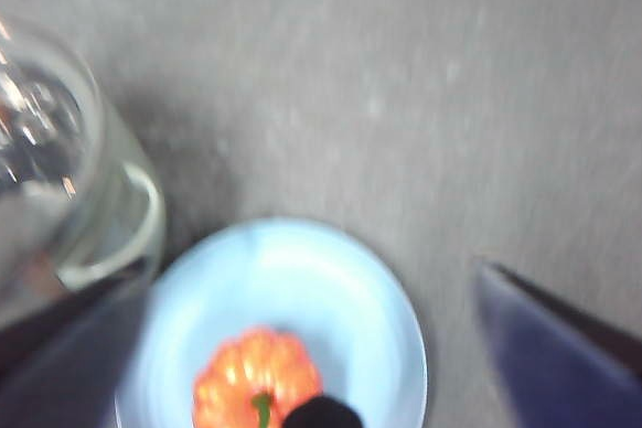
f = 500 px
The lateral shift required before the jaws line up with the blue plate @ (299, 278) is 1.1 centimetres left.
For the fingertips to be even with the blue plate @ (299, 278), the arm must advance 20.3 centimetres.
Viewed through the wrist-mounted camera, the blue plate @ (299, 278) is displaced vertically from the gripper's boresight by 13.6 centimetres down.
